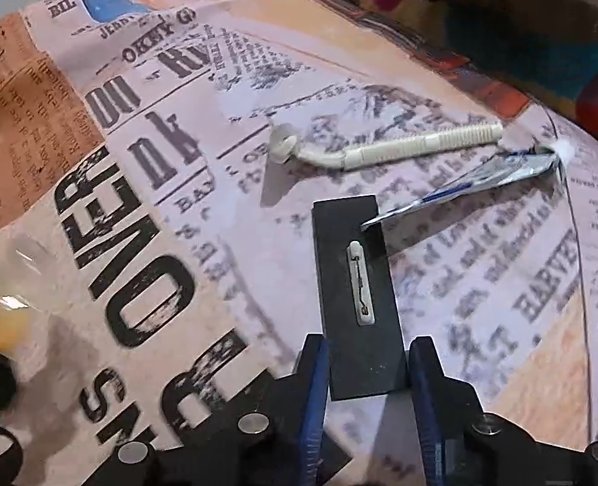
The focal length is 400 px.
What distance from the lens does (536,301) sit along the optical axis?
0.12 metres

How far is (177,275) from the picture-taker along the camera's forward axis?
14.9 cm

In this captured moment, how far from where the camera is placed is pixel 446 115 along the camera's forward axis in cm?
17.5

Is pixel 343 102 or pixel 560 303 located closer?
pixel 560 303

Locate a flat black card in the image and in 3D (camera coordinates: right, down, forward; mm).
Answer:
[355,289], at (19, 16, 134)

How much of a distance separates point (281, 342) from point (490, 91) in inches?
6.52

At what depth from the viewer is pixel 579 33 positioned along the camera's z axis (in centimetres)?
15.0

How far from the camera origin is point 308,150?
0.16m

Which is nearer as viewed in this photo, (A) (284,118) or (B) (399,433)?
(B) (399,433)

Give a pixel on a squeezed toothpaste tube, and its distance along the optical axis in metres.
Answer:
(477, 181), 0.141 metres

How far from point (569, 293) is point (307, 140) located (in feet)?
0.42

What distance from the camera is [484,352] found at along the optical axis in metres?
0.12

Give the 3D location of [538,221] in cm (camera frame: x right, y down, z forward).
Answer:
(9.6, -0.9, 13.9)

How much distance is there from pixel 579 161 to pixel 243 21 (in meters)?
0.24

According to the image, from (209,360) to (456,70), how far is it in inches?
7.57

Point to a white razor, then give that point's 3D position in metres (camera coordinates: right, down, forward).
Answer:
[382,152], at (0.034, -0.038, 0.160)

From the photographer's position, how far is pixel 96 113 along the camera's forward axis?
223mm

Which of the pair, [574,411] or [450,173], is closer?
[574,411]

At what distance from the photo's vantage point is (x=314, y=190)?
16.1 cm

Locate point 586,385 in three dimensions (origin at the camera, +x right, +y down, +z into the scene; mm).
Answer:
(97, 50, 103)
